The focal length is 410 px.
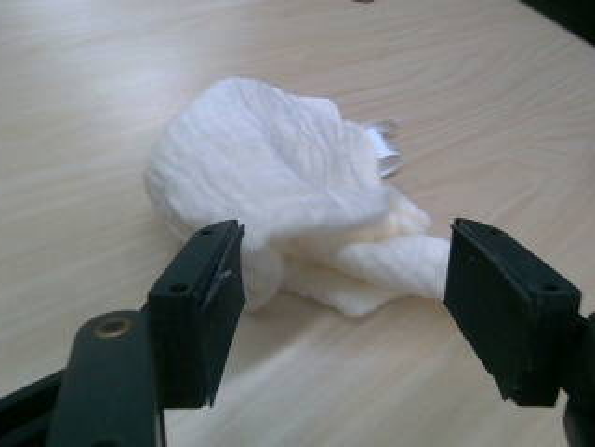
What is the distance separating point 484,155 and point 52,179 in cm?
28.6

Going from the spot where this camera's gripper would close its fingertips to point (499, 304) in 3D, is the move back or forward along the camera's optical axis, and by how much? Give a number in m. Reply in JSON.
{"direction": "back", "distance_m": 0.036}

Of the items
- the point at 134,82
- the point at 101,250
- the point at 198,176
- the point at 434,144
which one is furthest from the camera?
the point at 434,144

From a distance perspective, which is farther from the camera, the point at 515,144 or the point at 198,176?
the point at 515,144

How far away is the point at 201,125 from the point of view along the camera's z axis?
180 mm

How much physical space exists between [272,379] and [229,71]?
8.82 inches

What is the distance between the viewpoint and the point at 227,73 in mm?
300

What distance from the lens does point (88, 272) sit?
0.19m

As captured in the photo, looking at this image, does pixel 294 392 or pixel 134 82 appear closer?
pixel 294 392

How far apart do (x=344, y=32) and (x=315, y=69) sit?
0.260 ft

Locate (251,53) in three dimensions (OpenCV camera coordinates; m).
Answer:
(-0.036, -0.136, 0.322)

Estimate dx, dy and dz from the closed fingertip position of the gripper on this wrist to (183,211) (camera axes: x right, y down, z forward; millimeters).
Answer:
(-60, -13, 58)

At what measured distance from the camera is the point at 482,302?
84 mm

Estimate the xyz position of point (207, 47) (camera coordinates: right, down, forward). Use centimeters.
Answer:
(-7.0, -13.7, 31.6)

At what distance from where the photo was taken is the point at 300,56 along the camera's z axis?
0.33 m

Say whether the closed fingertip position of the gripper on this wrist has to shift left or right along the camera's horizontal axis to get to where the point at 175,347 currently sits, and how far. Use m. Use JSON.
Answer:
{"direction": "left", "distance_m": 0.034}

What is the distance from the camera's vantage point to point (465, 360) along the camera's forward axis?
7.74 inches

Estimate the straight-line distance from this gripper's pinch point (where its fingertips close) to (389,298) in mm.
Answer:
100

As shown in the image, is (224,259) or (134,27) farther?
(134,27)

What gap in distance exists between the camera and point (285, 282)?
19.7cm

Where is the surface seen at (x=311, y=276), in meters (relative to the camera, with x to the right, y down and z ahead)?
(0.007, 0.026, 0.196)

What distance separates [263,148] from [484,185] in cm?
18.0

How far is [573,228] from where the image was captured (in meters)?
0.27

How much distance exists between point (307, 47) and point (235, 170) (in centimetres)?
22.0

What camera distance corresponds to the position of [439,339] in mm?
200

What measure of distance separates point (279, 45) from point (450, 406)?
29.3 centimetres

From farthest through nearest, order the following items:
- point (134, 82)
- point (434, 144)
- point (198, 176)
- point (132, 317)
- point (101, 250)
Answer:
point (434, 144)
point (134, 82)
point (101, 250)
point (198, 176)
point (132, 317)
